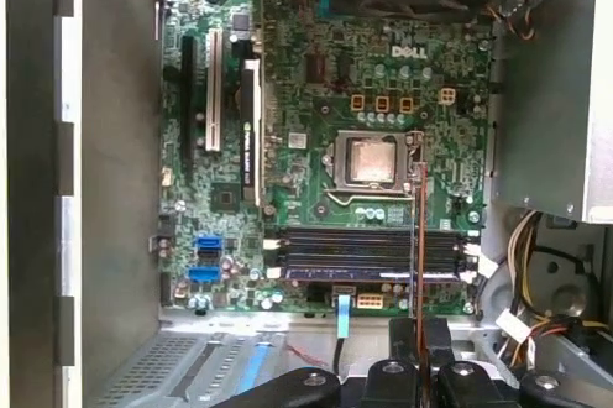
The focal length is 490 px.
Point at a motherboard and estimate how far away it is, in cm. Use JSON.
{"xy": [305, 116], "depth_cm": 37.0}
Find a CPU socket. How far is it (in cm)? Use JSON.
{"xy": [368, 161], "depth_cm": 37.0}
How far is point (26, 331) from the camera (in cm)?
21.4
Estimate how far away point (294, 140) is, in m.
0.37
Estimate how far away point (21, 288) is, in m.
0.21
